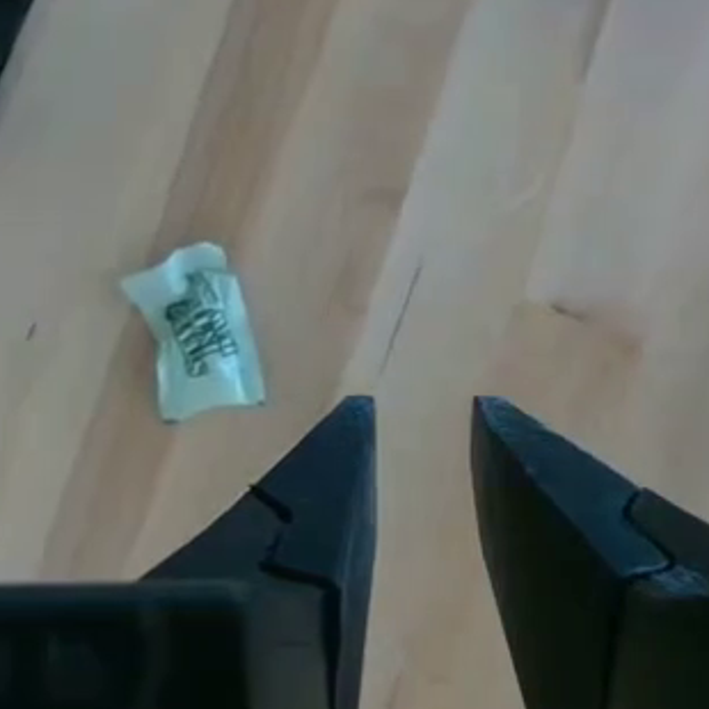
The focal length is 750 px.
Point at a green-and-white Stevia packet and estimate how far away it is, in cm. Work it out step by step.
Position in the image: (186, 300)
Edges: (170, 254), (218, 405)
Span in pixels = sqrt((218 - 170)**2 + (405 - 254)**2) = 158 px
Actual span ~ 4.9 cm
Distance from the camera = focal length * actual span / span in pixels = 750 * 4.9 / 158 = 23.3 cm
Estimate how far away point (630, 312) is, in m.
0.244
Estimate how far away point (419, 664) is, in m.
0.226
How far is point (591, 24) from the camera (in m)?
0.258
